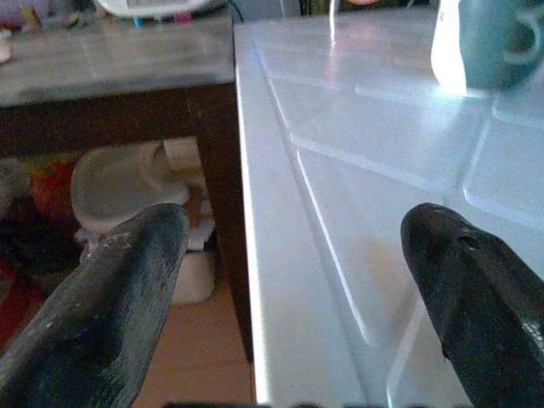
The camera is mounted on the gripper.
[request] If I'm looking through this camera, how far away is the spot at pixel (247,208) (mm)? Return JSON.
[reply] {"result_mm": 172}
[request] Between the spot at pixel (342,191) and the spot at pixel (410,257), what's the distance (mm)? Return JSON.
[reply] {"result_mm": 81}
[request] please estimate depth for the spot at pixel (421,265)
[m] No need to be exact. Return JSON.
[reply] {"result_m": 0.09}
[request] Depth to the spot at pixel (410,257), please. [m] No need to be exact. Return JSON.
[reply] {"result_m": 0.10}
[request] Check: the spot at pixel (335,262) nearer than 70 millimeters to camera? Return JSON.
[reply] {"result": false}
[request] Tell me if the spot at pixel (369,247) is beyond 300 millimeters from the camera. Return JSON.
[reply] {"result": false}
